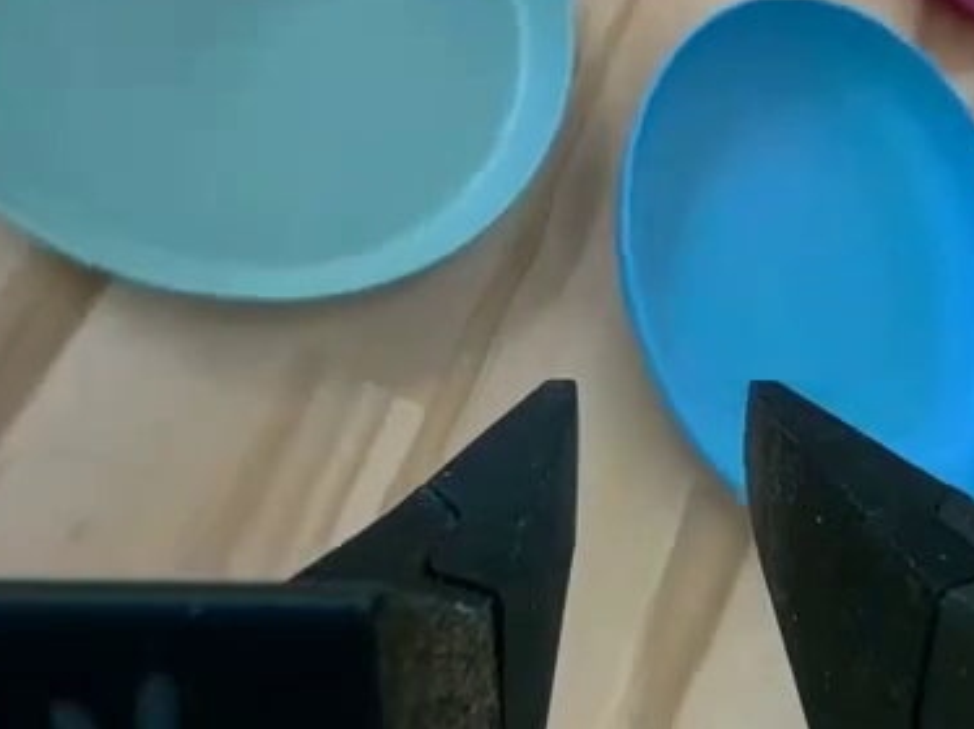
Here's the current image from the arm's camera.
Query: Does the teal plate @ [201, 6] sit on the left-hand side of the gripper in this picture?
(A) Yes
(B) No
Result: A
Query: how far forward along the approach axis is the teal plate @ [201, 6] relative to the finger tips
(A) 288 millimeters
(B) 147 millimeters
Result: B
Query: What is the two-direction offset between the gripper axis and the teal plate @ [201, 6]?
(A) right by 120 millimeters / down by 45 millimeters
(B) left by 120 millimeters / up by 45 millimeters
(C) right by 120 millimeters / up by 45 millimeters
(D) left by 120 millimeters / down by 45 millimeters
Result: B
